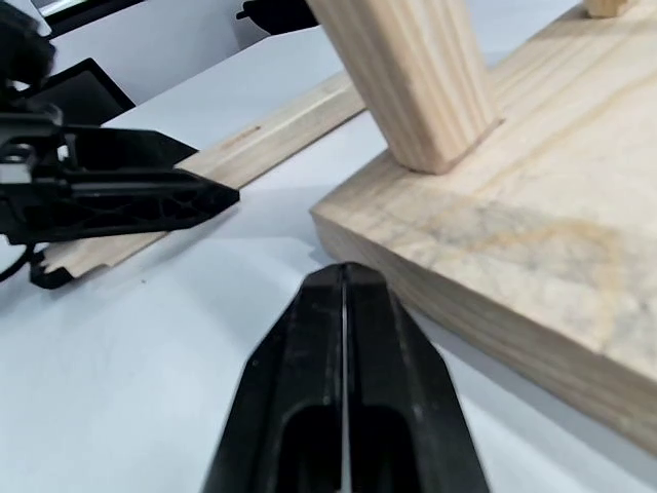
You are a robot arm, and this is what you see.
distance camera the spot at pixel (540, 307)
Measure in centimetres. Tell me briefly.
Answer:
Approximately 6.3 cm.
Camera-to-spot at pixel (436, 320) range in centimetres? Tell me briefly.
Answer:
Looks like 9.1 cm.
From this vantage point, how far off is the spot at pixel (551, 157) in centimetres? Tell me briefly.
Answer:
Maybe 8.6 cm.
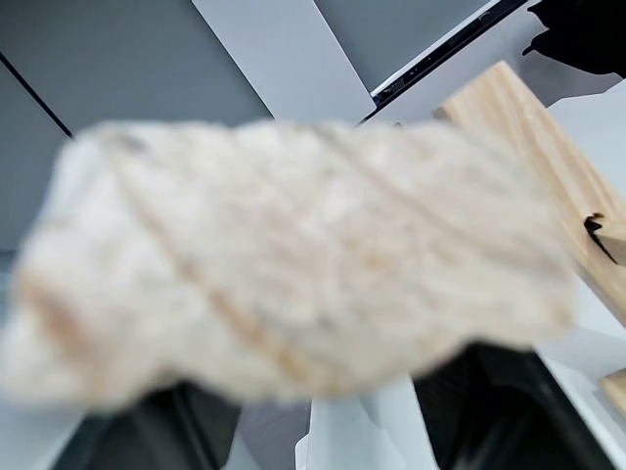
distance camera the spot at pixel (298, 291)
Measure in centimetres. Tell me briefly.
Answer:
Approximately 6.4 cm.
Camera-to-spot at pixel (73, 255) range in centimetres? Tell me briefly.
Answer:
Looks like 6.3 cm.
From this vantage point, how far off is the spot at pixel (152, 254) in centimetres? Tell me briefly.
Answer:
Maybe 6.3 cm.
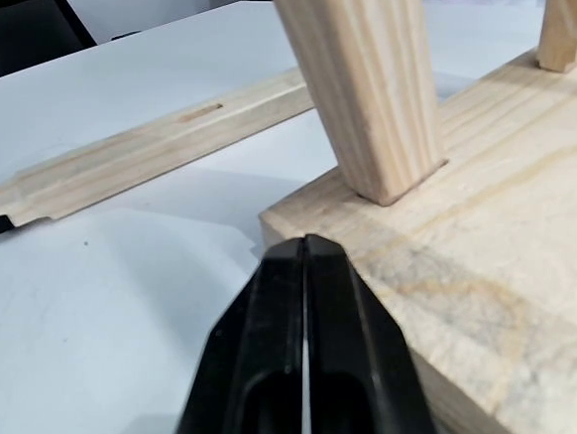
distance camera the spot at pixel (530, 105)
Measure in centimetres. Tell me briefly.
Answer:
Approximately 15.0 cm.
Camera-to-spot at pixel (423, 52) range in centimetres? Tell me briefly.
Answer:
Looks like 10.0 cm.
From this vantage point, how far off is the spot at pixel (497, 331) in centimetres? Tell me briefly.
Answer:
Maybe 7.5 cm.
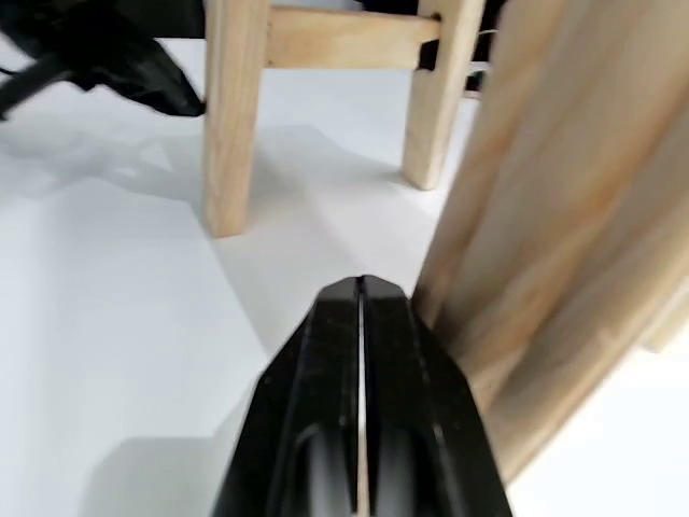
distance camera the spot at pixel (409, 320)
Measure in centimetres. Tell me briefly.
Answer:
Approximately 6.9 cm.
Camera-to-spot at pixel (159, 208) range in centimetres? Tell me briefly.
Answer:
Looks like 22.2 cm.
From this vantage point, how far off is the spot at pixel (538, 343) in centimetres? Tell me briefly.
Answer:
Maybe 6.7 cm.
